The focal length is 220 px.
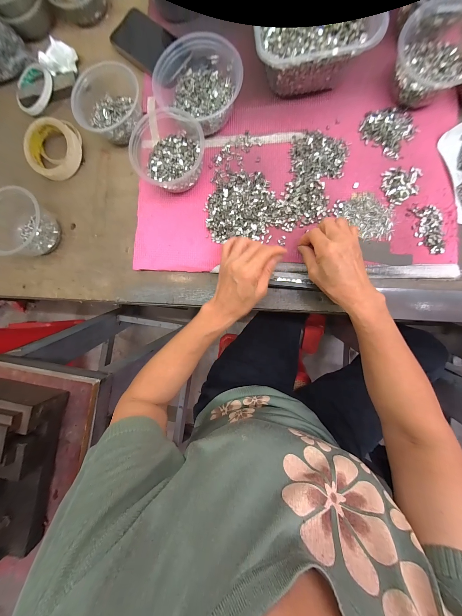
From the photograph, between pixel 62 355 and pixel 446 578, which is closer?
pixel 446 578

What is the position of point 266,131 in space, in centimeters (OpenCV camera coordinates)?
(6.2, -30.8, 37.5)

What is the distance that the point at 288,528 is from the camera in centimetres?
19.0

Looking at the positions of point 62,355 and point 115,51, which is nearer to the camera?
point 115,51

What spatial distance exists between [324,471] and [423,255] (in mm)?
345

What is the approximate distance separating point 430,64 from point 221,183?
0.359 m

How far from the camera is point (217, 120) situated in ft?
1.142

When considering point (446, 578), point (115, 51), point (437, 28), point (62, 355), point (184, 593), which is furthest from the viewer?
point (62, 355)

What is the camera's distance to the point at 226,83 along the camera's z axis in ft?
1.158

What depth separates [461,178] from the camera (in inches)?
13.23

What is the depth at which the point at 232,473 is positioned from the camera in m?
0.224

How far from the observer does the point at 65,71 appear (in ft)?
1.353

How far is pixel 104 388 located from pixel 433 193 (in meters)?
0.701

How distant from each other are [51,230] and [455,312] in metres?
0.701

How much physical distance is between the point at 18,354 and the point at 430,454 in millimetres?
816

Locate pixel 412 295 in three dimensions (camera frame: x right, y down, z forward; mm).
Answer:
(288, -20, 342)

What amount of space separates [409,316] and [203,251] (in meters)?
0.354

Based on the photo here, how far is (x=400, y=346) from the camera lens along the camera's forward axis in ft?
0.930

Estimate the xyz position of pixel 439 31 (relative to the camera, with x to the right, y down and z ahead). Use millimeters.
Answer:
(312, -414, 323)

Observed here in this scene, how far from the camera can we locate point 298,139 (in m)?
0.363

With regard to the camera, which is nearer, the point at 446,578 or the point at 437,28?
the point at 446,578

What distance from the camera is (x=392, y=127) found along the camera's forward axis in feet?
1.131

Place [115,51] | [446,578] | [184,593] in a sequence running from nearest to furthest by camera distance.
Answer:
[184,593]
[446,578]
[115,51]
